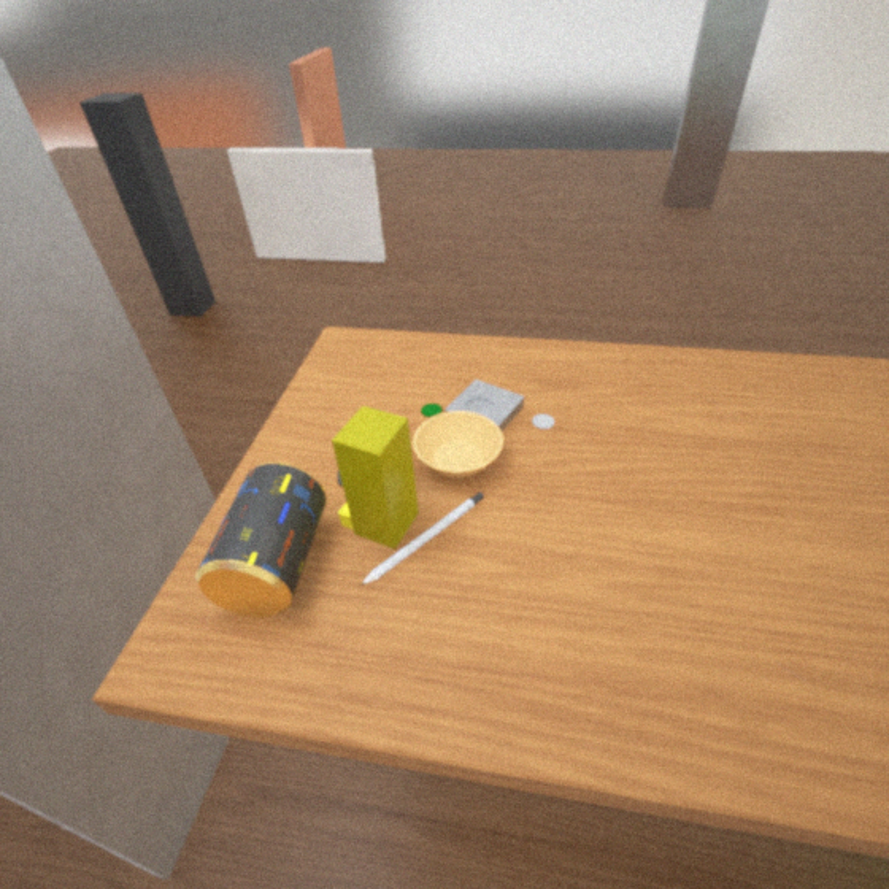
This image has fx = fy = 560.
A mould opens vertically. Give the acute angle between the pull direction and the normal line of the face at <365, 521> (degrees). 90 degrees
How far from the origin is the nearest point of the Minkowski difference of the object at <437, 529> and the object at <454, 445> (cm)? 2 cm
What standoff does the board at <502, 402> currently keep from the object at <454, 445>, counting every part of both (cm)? 1 cm
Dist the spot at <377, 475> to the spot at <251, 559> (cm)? 11 cm
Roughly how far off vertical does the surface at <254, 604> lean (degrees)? 0 degrees
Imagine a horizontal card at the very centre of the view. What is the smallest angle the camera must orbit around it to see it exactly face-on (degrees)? 47 degrees
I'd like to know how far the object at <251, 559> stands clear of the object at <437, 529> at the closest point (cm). 5 cm
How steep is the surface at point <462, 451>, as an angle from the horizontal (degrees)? 0 degrees
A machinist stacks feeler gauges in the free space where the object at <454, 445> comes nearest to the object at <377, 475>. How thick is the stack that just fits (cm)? 3 cm
